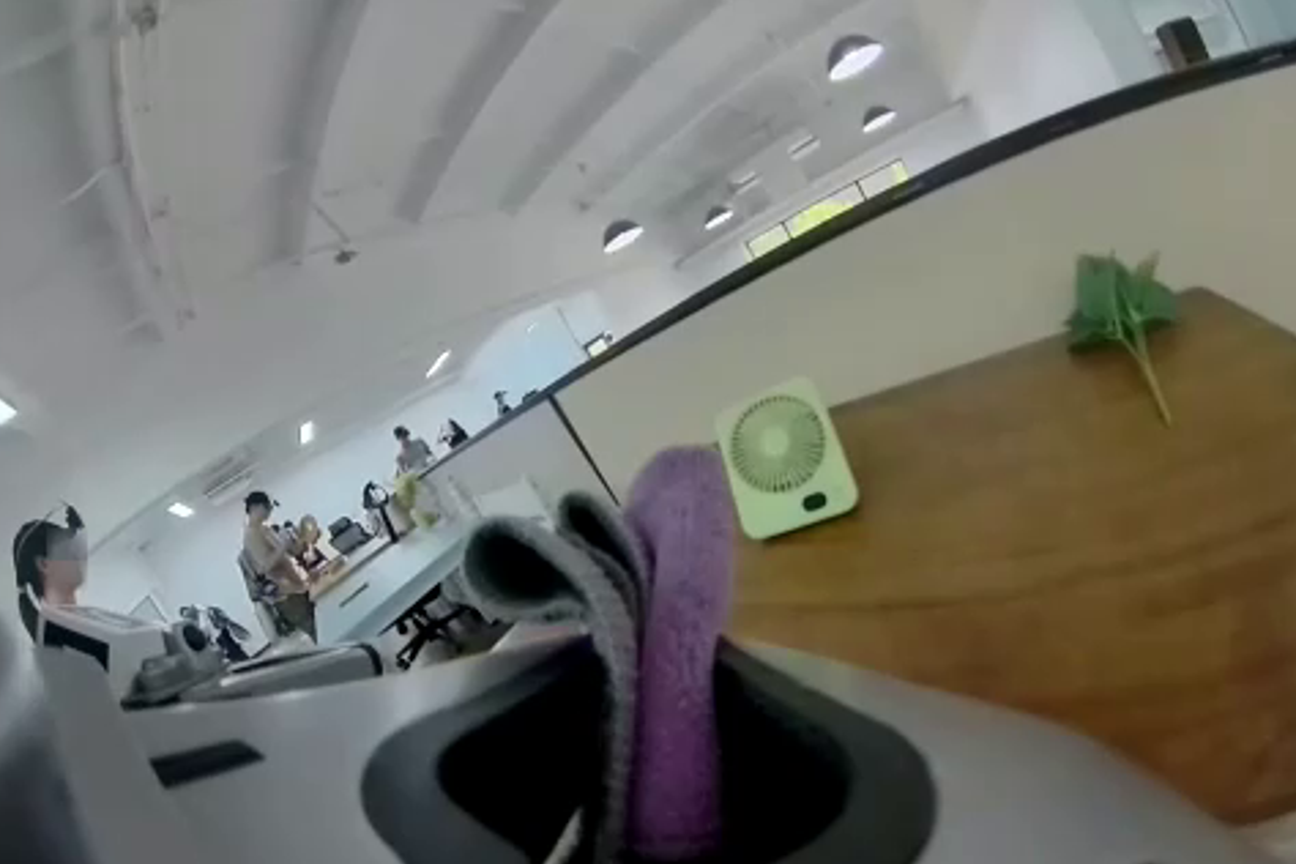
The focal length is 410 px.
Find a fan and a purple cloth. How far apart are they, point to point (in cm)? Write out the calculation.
Fan: at (780, 447), depth ≈ 45.1 cm
Purple cloth: at (684, 509), depth ≈ 10.9 cm
Difference across the image ≈ 12.8 cm
Depth difference = 45.1 - 10.9 = 34.2 cm
Straight-line distance = sqrt(difference across the image^2 + depth difference^2) = sqrt(12.8^2 + 34.2^2) = 36.5 cm
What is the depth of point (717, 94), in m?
4.017
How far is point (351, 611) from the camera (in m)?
1.209
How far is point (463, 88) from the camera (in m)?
2.621
